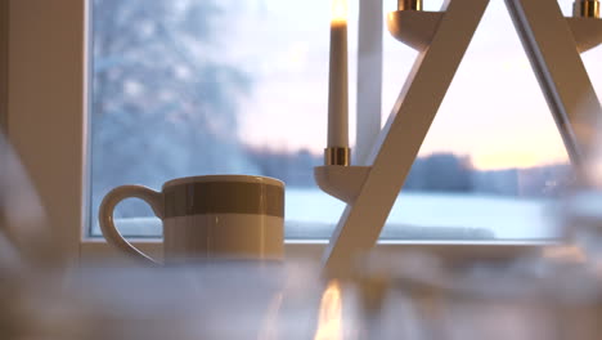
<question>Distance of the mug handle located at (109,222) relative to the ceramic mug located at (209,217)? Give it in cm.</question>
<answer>About 11.8 centimeters</answer>
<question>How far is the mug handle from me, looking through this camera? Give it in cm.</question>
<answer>About 77.0 centimeters</answer>
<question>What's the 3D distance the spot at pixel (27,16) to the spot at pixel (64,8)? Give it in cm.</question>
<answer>About 3.8 centimeters</answer>
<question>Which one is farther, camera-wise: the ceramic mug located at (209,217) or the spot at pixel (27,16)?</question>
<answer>The spot at pixel (27,16)</answer>
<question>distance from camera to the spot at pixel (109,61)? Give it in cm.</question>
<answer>About 115.5 centimeters</answer>
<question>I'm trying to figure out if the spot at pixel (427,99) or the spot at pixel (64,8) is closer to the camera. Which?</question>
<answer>The spot at pixel (427,99)</answer>
